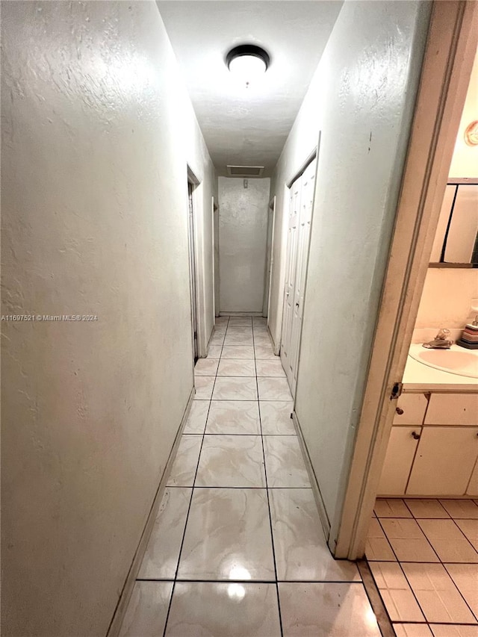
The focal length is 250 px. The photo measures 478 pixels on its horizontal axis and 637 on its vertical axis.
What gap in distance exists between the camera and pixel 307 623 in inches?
38.8

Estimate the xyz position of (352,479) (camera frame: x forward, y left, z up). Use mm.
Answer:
(1056, -472, -673)

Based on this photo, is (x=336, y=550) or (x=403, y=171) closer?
(x=403, y=171)

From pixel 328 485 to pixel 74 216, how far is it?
1.54m

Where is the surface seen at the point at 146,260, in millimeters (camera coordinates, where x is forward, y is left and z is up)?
(1158, 426, 263)

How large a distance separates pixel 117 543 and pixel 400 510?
1464 millimetres

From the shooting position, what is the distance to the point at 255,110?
2.11 metres

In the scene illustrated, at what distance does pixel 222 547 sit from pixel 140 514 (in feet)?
1.42

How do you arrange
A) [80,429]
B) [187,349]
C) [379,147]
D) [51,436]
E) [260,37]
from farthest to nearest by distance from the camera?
1. [187,349]
2. [260,37]
3. [379,147]
4. [80,429]
5. [51,436]

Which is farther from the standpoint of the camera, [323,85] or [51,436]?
[323,85]

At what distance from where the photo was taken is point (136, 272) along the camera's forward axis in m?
1.06

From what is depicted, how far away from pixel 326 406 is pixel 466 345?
102 cm

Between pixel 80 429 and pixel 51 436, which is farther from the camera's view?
pixel 80 429

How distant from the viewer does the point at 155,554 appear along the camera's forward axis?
3.91 ft

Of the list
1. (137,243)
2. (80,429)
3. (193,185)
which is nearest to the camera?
(80,429)

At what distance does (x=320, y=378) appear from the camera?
1443 millimetres

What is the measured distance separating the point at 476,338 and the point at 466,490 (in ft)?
2.83

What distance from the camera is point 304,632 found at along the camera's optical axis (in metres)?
0.96

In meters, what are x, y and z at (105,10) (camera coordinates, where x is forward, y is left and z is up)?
(0.77, 0.41, 0.94)

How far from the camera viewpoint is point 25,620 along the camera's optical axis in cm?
54

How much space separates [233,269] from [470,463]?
4.08 metres

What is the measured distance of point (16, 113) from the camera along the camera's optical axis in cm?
48

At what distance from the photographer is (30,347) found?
0.54 meters
